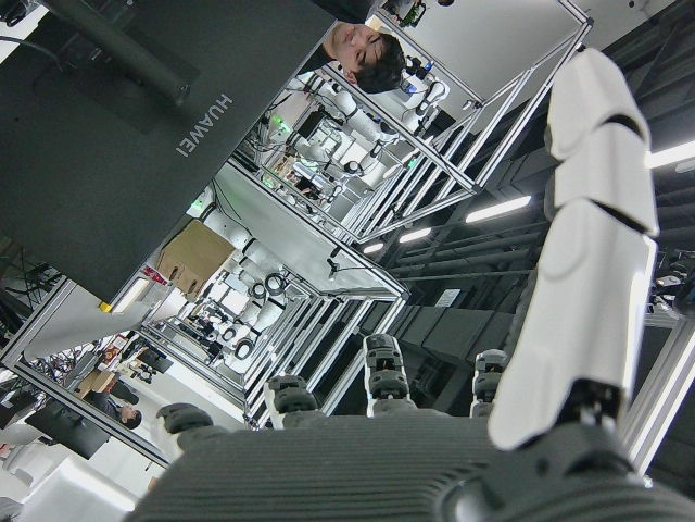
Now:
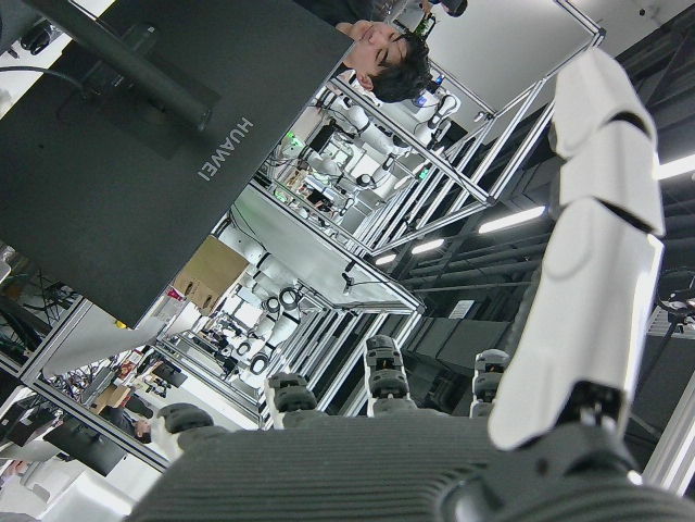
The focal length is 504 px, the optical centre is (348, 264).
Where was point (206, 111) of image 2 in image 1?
[184, 86]
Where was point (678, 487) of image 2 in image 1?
[641, 460]
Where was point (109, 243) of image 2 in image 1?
[85, 217]
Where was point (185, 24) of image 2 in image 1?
out of view
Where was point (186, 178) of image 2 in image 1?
[164, 154]
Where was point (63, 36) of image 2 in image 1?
[40, 8]
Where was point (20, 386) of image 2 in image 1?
[1, 369]
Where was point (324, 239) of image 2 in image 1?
[311, 226]
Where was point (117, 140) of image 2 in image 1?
[94, 114]
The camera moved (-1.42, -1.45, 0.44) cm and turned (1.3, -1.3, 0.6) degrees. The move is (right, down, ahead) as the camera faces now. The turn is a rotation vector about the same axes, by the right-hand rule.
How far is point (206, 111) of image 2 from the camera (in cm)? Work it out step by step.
In image 1: (184, 86)
Lens distortion: small
Without the rotation = (184, 86) rotated by (-1.3, 1.3, -0.6) degrees = (196, 102)
Parallax in x = 196 - 206 = -10 px
Pixels from centre = 196 - 348 = -152 px
Depth = (focal length · move right - pixels from centre · move ahead) / parallax = (504 · (-1.42) - (-152) · 0.44) / (-10) = (-715.68 - (-66.88)) / (-10) = -648.8 / (-10) = 64.9 cm
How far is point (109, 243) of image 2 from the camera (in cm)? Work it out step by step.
In image 1: (85, 217)
Lens distortion: small
Without the rotation = (85, 217) rotated by (-1.3, 1.3, -0.6) degrees = (99, 232)
Parallax in y = 232 - 243 = -11 px
Pixels from centre = 232 - 264 = -32 px
Depth = (focal length · move down - pixels from centre · move ahead) / parallax = (504 · (-1.45) - (-32) · 0.44) / (-11) = (-730.8 - (-14.08)) / (-11) = -716.72 / (-11) = 65.2 cm
